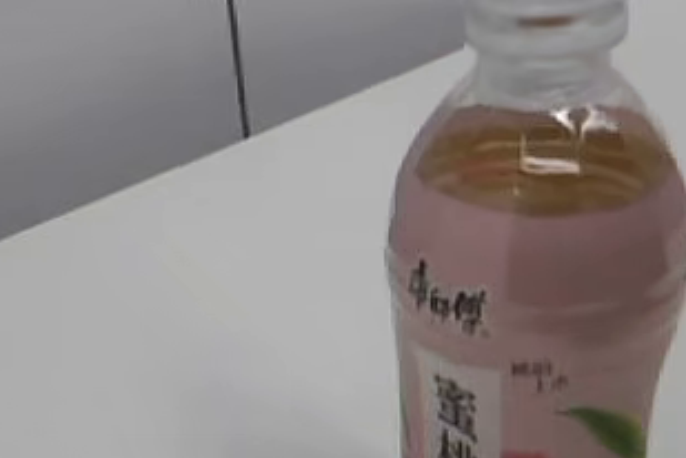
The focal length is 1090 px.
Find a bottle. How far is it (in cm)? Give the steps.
Pixel: (545, 223)
Edges: (397, 340), (672, 326)
Size in the image = √((672 - 397)² + (340 - 326)²) = 275 px
Actual size ≈ 5.6 cm
Depth = focal length × actual size / size in the image = 1090 × 5.6 / 275 = 22.2 cm
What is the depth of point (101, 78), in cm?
65.5
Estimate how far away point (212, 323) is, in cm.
46.1
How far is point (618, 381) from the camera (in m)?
0.22
